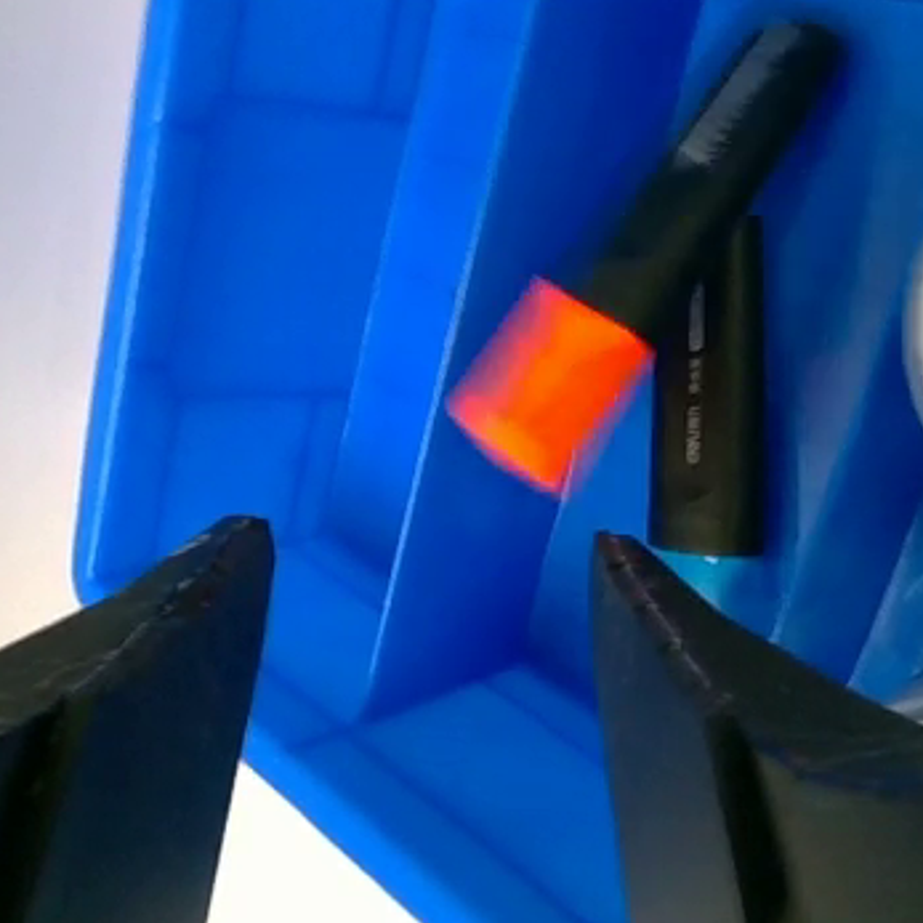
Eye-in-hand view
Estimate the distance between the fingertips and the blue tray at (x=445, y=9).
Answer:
Roughly 18.6 cm.
